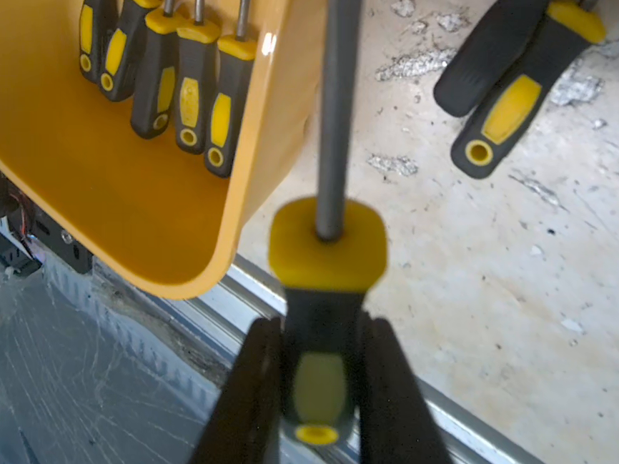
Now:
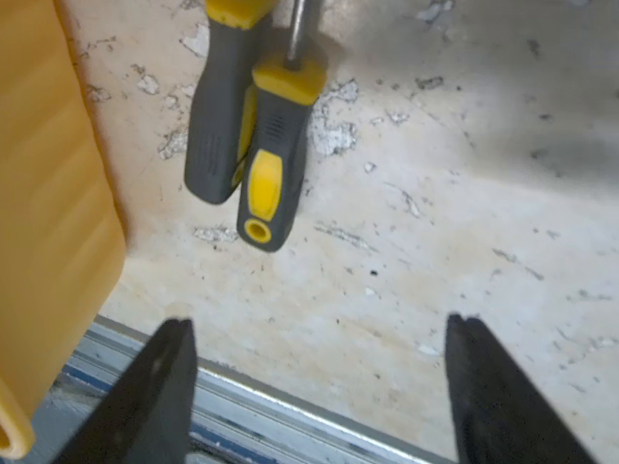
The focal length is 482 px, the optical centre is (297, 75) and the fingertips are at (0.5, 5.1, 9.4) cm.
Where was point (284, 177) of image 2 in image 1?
[534, 106]
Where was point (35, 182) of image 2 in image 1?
[309, 49]
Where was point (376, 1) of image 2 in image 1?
out of view
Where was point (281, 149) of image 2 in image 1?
[546, 78]
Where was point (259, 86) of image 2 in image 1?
[552, 17]
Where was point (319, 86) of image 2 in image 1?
[604, 31]
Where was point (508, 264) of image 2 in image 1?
out of view
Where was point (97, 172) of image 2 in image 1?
[318, 73]
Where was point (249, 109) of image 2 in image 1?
[529, 36]
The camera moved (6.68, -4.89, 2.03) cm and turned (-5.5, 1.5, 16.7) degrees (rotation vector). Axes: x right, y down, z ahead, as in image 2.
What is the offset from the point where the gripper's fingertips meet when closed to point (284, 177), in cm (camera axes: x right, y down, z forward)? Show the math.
Same point in image 1: (534, 106)
Lens distortion: small
Corrected for the turn = (534, 106) rotated by (5.5, -1.5, -16.7) degrees = (512, -7)
Parallax in x = 512 − 284 = 228 px
Pixels from centre = 512 − 297 = 215 px
Depth = (focal length × move right − pixels from centre × move ahead) / parallax = (482 × 6.68 − 215 × 2.03) / 228 = (3219.76 − 436.45) / 228 = 2783.31 / 228 = 12.2 cm
Right of the camera ≈ -0.3 cm
Down from the camera ≈ 2.4 cm
From the fingertips = (right, down, depth) − fingertips = (-0.3, 2.4, 12.2) − (0.5, 5.1, 9.4) = (-0.8, -2.7, 2.8) cm
Between the fingers? no
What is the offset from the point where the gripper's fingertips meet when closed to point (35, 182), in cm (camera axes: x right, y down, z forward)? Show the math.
Same point in image 1: (309, 49)
Lens distortion: small
Corrected for the turn = (309, 49) rotated by (5.5, -1.5, -16.7) degrees = (282, 2)
Parallax in x = 282 − 35 = 247 px
Pixels from centre = 282 − 297 = -15 px
Depth = (focal length × move right − pixels from centre × move ahead) / parallax = (482 × 6.68 − (-15) × 2.03) / 247 = (3219.76 − (-30.45)) / 247 = 3250.21 / 247 = 13.2 cm
Right of the camera = (x − centre x) × depth / focal length = (35 − 297) × 13.2 / 482 = -7.2 cm
Down from the camera = (y − centre y) × depth / focal length = (182 − 75) × 13.2 / 482 = 2.9 cm
From the fingertips = (right, down, depth) − fingertips = (-7.2, 2.9, 13.2) − (0.5, 5.1, 9.4) = (-7.7, -2.2, 3.8) cm
Between the fingers? no
